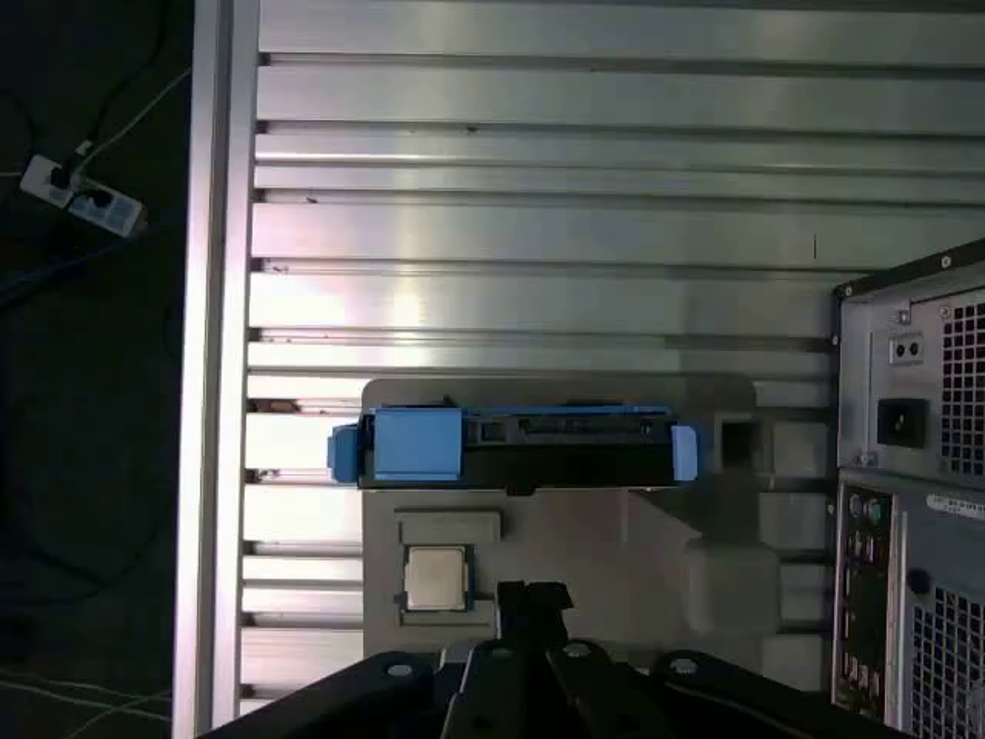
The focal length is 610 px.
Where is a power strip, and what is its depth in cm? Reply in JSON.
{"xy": [120, 214], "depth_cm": 117.2}
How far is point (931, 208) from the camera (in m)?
0.351
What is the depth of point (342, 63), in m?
0.353
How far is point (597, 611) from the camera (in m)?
0.331
